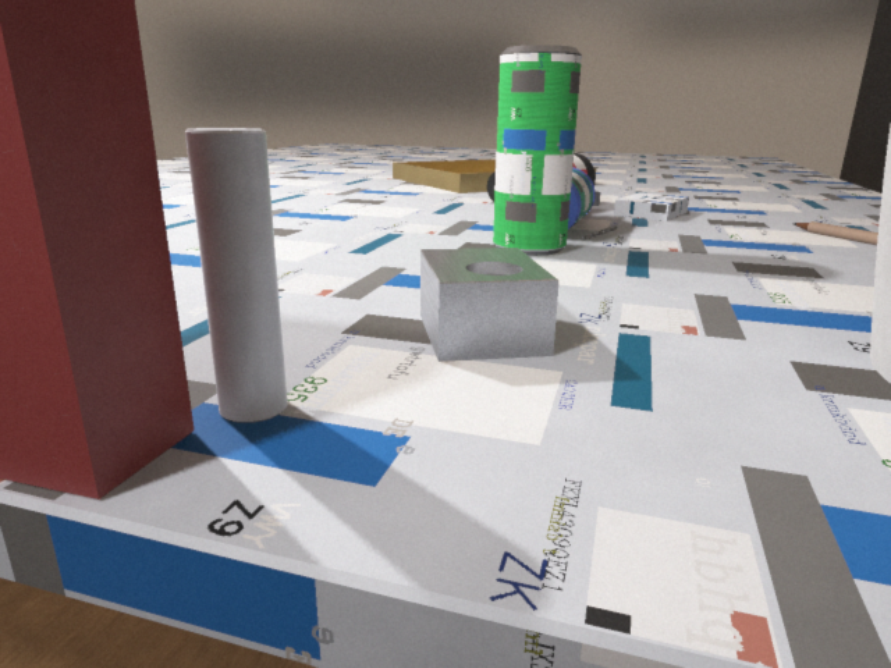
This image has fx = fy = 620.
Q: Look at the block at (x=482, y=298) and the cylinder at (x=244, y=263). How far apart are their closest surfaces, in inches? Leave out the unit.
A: 2.5
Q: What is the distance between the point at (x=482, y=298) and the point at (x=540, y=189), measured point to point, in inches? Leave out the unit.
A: 7.7
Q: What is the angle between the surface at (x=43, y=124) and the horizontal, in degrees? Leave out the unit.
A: 90
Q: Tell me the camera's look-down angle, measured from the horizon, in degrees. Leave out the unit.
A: 20
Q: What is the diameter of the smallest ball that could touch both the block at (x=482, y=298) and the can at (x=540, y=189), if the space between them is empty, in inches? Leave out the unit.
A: 5.0
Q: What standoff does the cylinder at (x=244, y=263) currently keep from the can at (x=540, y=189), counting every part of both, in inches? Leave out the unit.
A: 9.9
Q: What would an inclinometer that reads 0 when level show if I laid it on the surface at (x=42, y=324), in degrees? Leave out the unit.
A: 90
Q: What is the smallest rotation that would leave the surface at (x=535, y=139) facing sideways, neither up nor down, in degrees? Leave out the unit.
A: 0
